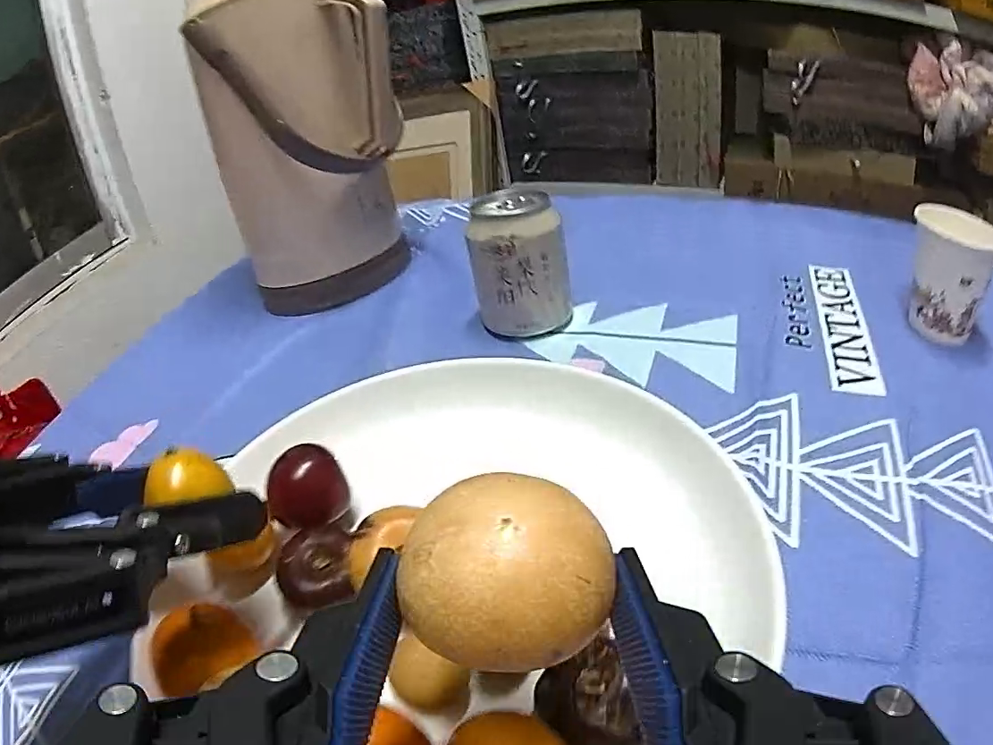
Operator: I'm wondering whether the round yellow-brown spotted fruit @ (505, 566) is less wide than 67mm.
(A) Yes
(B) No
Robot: (A) Yes
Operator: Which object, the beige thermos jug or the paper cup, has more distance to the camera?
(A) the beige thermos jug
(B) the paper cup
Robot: (A) the beige thermos jug
